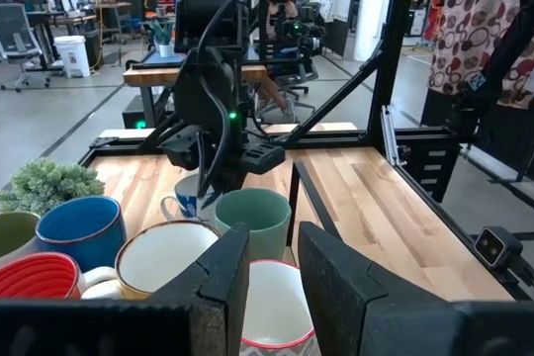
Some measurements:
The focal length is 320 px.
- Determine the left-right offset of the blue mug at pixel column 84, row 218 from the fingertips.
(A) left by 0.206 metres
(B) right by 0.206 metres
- (A) left by 0.206 metres
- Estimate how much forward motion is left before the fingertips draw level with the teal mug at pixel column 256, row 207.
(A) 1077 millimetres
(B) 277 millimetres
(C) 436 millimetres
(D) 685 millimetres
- (B) 277 millimetres
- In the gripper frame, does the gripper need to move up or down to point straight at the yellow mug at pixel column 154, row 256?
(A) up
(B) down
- (B) down
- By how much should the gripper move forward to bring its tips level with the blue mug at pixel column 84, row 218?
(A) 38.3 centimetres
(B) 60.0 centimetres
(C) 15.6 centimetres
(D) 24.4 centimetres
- (D) 24.4 centimetres
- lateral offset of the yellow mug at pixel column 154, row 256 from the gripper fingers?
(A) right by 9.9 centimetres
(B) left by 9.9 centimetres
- (B) left by 9.9 centimetres
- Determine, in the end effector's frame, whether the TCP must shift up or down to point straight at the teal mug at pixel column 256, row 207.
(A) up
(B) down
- (B) down
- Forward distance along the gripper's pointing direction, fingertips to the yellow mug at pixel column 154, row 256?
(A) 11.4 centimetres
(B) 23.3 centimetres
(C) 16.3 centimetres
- (C) 16.3 centimetres
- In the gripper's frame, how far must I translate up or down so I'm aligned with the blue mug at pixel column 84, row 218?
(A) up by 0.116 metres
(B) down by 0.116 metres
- (B) down by 0.116 metres
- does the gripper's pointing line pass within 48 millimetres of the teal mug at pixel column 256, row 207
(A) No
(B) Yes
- (A) No
